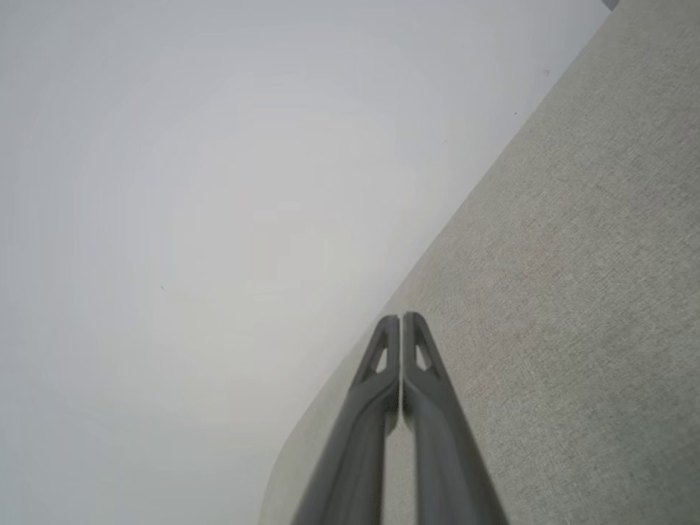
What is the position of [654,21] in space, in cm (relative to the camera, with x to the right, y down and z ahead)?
(22.2, -17.8, 22.8)

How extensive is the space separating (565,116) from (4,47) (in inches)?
25.15

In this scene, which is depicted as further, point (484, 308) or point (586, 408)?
point (484, 308)

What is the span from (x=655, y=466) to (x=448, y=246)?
264 millimetres

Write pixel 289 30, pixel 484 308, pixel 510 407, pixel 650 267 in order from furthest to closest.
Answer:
pixel 289 30
pixel 484 308
pixel 510 407
pixel 650 267

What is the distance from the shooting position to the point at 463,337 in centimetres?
27.3

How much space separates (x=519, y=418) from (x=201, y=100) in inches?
20.38

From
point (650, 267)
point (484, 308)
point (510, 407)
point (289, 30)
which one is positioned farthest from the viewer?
point (289, 30)

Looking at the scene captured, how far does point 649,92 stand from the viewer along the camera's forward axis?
0.666ft

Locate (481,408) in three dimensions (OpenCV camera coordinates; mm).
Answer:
(86, 96, 225)

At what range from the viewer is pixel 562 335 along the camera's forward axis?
18.9 cm

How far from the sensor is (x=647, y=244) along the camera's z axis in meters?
0.163

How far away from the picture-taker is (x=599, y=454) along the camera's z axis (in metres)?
0.150

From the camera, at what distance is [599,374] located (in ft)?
0.531

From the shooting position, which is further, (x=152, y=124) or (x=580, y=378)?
(x=152, y=124)

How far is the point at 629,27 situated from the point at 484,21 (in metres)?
0.243

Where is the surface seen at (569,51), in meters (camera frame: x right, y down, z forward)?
(0.300, -0.291, 0.450)

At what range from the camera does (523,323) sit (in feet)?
0.722

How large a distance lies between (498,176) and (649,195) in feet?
0.572

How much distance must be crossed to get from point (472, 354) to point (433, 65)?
0.410m

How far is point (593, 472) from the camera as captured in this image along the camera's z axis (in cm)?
15.0

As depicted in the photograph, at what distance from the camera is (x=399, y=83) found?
49.4 cm

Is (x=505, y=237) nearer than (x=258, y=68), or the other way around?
(x=505, y=237)
